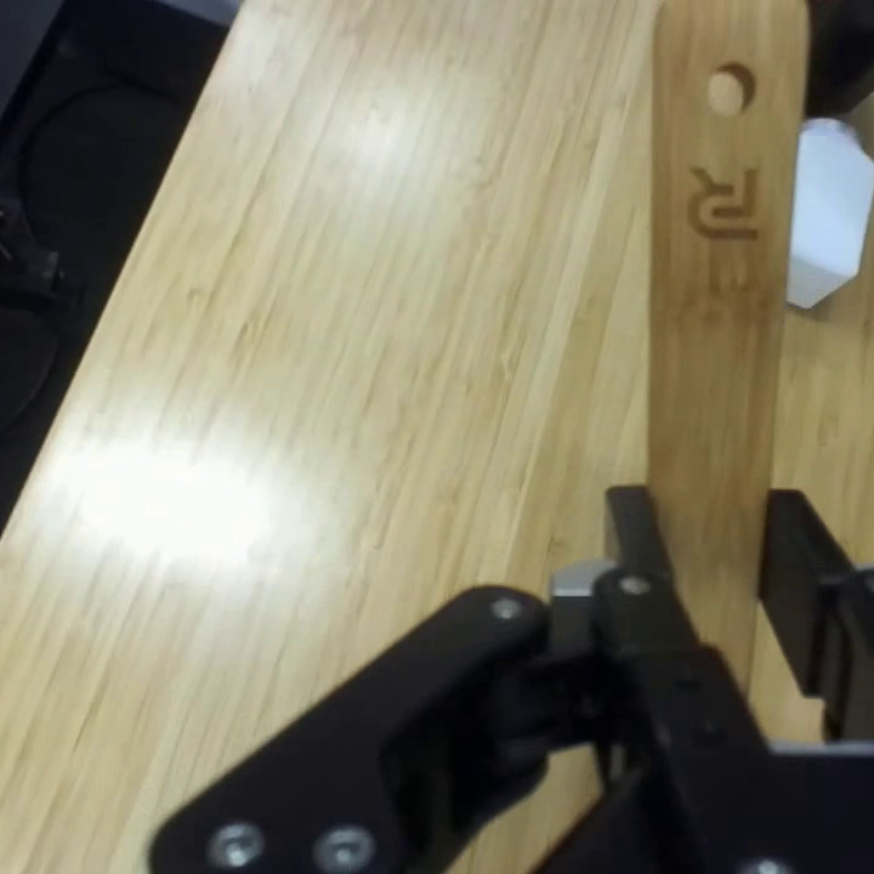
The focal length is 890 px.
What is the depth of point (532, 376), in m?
0.328
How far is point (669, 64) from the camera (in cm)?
14.2
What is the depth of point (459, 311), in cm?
32.7
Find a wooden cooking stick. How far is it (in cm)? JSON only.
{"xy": [728, 40], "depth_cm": 13.8}
